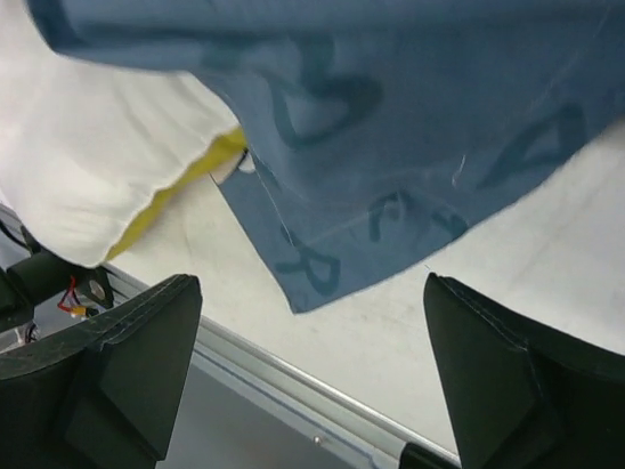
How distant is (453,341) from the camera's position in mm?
122

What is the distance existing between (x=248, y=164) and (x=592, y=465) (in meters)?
0.28

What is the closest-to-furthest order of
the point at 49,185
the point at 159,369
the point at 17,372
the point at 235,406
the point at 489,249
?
the point at 17,372, the point at 159,369, the point at 489,249, the point at 49,185, the point at 235,406

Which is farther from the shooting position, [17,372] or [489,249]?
[489,249]

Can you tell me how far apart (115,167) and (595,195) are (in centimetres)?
27.8

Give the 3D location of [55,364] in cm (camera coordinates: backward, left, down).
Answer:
(-7.2, 4.2, 2.1)

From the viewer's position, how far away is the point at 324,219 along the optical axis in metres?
0.29

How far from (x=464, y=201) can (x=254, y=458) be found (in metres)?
0.45

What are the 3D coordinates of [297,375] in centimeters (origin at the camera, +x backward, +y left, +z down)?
(-41.2, 1.4, 13.0)

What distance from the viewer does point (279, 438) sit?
1.591ft

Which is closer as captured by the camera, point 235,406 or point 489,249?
point 489,249

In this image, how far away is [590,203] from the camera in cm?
20.5

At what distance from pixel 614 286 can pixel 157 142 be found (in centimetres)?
25.5

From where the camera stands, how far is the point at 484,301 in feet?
0.37

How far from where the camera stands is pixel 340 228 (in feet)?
0.95

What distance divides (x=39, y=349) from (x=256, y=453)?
20.11 inches

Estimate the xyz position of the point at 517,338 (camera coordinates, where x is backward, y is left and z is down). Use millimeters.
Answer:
(-88, -40, 21)

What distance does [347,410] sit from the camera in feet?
1.26

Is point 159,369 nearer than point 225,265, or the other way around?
point 159,369

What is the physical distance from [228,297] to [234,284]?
0.071ft

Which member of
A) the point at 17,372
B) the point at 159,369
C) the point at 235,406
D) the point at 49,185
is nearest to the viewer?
the point at 17,372

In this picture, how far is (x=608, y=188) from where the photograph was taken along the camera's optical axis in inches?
7.79

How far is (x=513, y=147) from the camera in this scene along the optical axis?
19.1 centimetres
